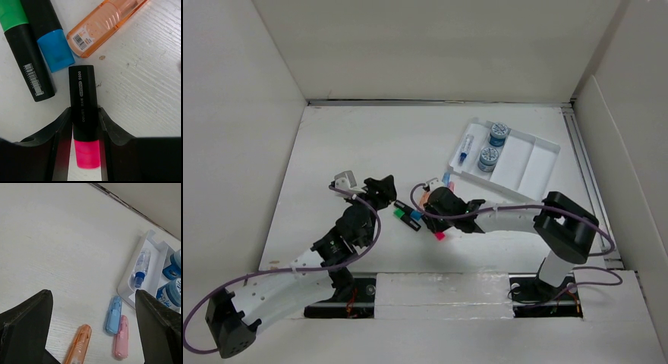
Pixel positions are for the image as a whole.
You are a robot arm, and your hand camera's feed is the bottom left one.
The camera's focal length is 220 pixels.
Question: Check whether the blue case at pixel 114,314 measures more than 1.5 centimeters from side to side. Answer yes or no.
Answer: yes

Question: Which of the two, the blue case at pixel 114,314 or the orange case at pixel 77,349, is further from the camera?
Answer: the blue case

Question: distance camera the pink case at pixel 122,336
Answer: 40.9 centimeters

